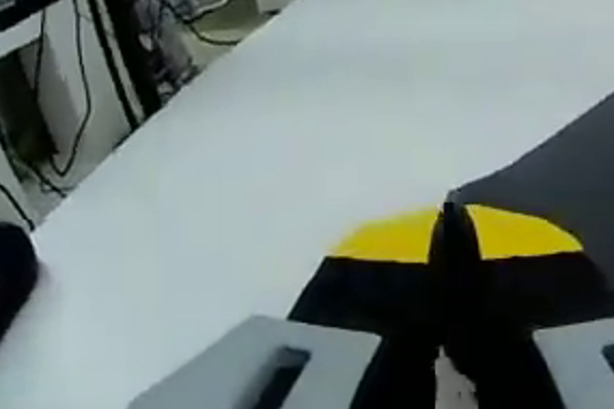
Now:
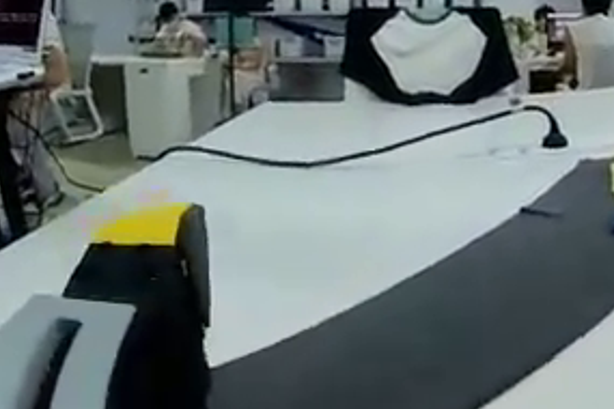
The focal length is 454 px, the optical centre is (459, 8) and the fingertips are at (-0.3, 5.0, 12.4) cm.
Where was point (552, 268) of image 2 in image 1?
out of view
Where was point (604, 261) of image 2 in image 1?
out of view
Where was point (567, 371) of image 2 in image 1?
out of view
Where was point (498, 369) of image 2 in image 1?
out of view
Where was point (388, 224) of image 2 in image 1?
[573, 22]
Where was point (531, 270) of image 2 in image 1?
out of view
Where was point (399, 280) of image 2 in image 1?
out of view
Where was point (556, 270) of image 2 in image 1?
out of view
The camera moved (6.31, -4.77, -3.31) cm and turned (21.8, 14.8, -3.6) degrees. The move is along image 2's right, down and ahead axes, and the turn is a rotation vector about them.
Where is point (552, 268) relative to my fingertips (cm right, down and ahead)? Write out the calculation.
Match in image 1: out of view, so can't triangulate
Depth ~ 25.9 cm
Right of the camera ~ 6.1 cm
Down from the camera ~ 17.1 cm
Offset = (right, down, depth) - fingertips = (6.1, 17.1, 25.9) - (-0.3, 5.0, 12.4) = (6.4, 12.1, 13.5) cm
Would closing now pinch that exact spot? no
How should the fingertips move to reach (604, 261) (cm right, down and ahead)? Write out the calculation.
Match in image 1: out of view, so can't triangulate
Depth ~ 25.9 cm
Right of the camera ~ 9.7 cm
Down from the camera ~ 17.0 cm
Offset = (right, down, depth) - fingertips = (9.7, 17.0, 25.9) - (-0.3, 5.0, 12.4) = (10.0, 12.0, 13.5) cm
Would closing now pinch that exact spot? no
